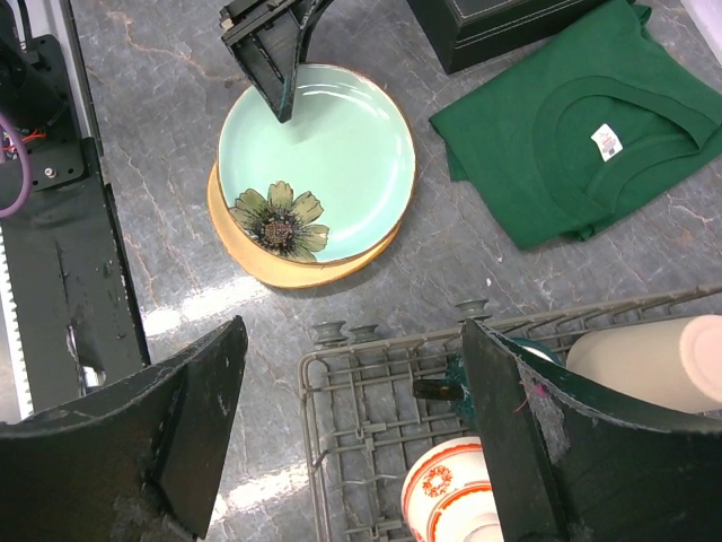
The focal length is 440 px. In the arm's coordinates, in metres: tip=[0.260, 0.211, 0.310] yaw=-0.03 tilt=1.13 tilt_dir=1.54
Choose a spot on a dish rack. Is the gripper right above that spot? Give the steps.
Dish rack: at (367, 429)
Going straight down, the gripper lands at: (359, 372)
Error right in the picture ~ 0.008 m
Error up in the picture ~ -0.053 m
Picture right, in the arm's axes = (cos(yaw), sin(yaw)) = (cos(-0.03), sin(-0.03)) = (1.000, -0.030)
Picture up, in the arm's axes = (-sin(yaw), cos(yaw)) = (0.030, 1.000)
Move = error right * picture right + error up * picture up = 0.008 * (1.000, -0.030) + (-0.053) * (0.030, 1.000) = (0.006, -0.053) m
New position = tip + move = (0.260, 0.211) + (0.006, -0.053) = (0.266, 0.158) m
Distance to move = sqrt(0.006**2 + (-0.053)**2) = 0.053 m
Lined up (within 0.02 m)? 0.053 >= 0.02, so no
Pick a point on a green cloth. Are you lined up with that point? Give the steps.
Green cloth: at (517, 136)
Going straight down, the gripper lands at: (359, 372)
Error right in the picture ~ 0.169 m
Error up in the picture ~ 0.239 m
Picture right, in the arm's axes = (cos(yaw), sin(yaw)) = (cos(-0.03), sin(-0.03)) = (1.000, -0.030)
Picture up, in the arm's axes = (-sin(yaw), cos(yaw)) = (0.030, 1.000)
Move = error right * picture right + error up * picture up = 0.169 * (1.000, -0.030) + 0.239 * (0.030, 1.000) = (0.176, 0.234) m
New position = tip + move = (0.260, 0.211) + (0.176, 0.234) = (0.436, 0.445) m
Distance to move = sqrt(0.176**2 + 0.234**2) = 0.293 m
Lined up (within 0.02 m)? 0.293 >= 0.02, so no
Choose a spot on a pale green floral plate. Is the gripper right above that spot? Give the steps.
Pale green floral plate: at (317, 186)
Going straight down, the gripper lands at: (359, 372)
Error right in the picture ~ -0.042 m
Error up in the picture ~ 0.188 m
Picture right, in the arm's axes = (cos(yaw), sin(yaw)) = (cos(-0.03), sin(-0.03)) = (1.000, -0.030)
Picture up, in the arm's axes = (-sin(yaw), cos(yaw)) = (0.030, 1.000)
Move = error right * picture right + error up * picture up = -0.042 * (1.000, -0.030) + 0.188 * (0.030, 1.000) = (-0.036, 0.189) m
New position = tip + move = (0.260, 0.211) + (-0.036, 0.189) = (0.224, 0.400) m
Distance to move = sqrt((-0.036)**2 + 0.189**2) = 0.192 m
Lined up (within 0.02 m)? 0.192 >= 0.02, so no
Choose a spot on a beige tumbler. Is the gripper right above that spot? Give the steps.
Beige tumbler: at (666, 364)
Going straight down, the gripper lands at: (359, 372)
Error right in the picture ~ 0.216 m
Error up in the picture ~ -0.003 m
Picture right, in the arm's axes = (cos(yaw), sin(yaw)) = (cos(-0.03), sin(-0.03)) = (1.000, -0.030)
Picture up, in the arm's axes = (-sin(yaw), cos(yaw)) = (0.030, 1.000)
Move = error right * picture right + error up * picture up = 0.216 * (1.000, -0.030) + (-0.003) * (0.030, 1.000) = (0.216, -0.009) m
New position = tip + move = (0.260, 0.211) + (0.216, -0.009) = (0.476, 0.202) m
Distance to move = sqrt(0.216**2 + (-0.009)**2) = 0.216 m
Lined up (within 0.02 m)? 0.216 >= 0.02, so no
